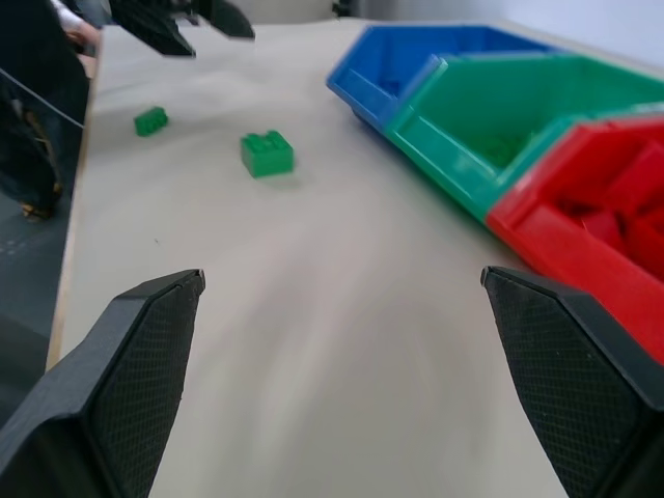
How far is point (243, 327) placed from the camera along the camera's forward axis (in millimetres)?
190

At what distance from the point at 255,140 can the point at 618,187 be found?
0.749ft

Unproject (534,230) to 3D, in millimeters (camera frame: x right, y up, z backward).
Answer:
(108, 8, -211)

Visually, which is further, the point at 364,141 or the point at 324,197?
the point at 364,141

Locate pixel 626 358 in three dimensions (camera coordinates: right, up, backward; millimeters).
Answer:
(46, -17, -62)

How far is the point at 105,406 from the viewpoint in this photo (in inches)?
2.24

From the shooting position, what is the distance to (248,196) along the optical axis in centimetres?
27.9

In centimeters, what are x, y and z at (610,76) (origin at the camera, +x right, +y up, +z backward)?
(22.1, 13.2, -31.6)

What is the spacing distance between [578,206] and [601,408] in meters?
0.183

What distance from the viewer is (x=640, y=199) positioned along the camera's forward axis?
0.691ft

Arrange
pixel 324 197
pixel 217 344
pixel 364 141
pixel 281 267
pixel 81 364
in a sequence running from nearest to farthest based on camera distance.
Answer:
pixel 81 364
pixel 217 344
pixel 281 267
pixel 324 197
pixel 364 141

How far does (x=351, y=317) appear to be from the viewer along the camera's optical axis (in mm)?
198

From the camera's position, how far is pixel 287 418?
0.157 meters

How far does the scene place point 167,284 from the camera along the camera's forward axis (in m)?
0.084

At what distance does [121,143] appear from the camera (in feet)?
1.070

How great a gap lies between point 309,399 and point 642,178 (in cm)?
20.3

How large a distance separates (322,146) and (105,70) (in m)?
0.304

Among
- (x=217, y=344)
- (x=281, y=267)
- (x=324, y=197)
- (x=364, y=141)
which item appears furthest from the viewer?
(x=364, y=141)

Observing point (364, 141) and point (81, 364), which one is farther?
point (364, 141)

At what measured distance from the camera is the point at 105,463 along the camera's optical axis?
0.186 feet

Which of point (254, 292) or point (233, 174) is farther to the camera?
point (233, 174)

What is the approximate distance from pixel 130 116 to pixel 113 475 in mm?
374

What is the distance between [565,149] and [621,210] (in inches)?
1.61
